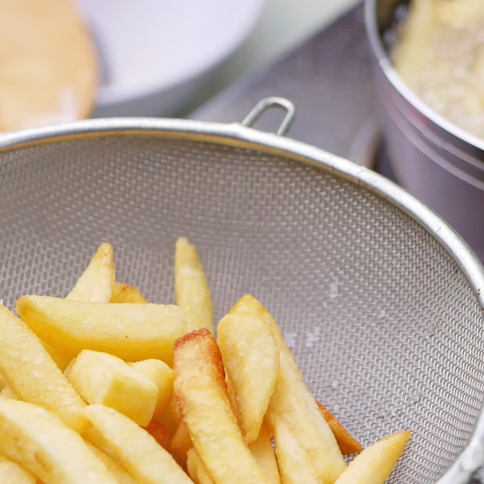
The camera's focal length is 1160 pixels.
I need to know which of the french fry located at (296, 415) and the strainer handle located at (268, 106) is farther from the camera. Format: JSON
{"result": "strainer handle"}
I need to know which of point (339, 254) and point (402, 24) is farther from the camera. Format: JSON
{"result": "point (402, 24)"}
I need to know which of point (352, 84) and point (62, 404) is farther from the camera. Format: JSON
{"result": "point (352, 84)"}
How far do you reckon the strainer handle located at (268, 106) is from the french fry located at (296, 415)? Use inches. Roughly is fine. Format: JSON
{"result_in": 5}
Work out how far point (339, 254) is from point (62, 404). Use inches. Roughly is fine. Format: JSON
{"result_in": 5}
